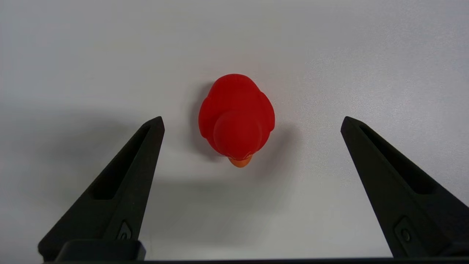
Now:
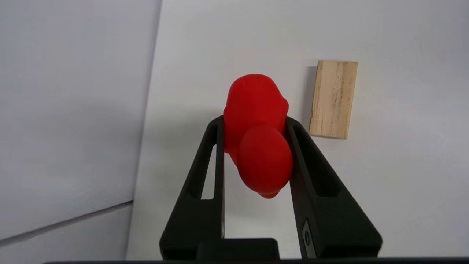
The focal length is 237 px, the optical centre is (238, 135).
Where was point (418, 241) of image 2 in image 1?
[88, 34]
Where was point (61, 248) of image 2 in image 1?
out of view
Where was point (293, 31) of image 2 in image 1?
out of view
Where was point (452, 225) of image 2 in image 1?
[115, 10]
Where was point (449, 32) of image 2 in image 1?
out of view
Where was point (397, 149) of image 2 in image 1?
out of view
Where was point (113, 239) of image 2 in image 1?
out of view
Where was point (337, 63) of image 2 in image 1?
out of view
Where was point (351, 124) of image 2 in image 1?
out of view
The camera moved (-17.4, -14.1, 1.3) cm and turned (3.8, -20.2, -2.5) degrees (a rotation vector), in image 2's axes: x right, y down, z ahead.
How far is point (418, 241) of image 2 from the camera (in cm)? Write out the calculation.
Match in image 1: (88, 34)
Lens distortion: small
Without the rotation = (88, 34) rotated by (-3.8, 20.2, 2.5) degrees = (192, 60)
Disparity in x = 192 − 418 = -226 px
Pixels from centre = 192 − 238 = -46 px
Depth = (focal length × move right − pixels from centre × move ahead) / disparity = (237 × (-17.4) − (-46) × 1.3) / (-226) = (-4123.8 − (-59.8)) / (-226) = -4064 / (-226) = 18.0 cm
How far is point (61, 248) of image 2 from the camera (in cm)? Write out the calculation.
Match in image 1: out of view, so can't triangulate
Depth by eye ≈ 20.8 cm
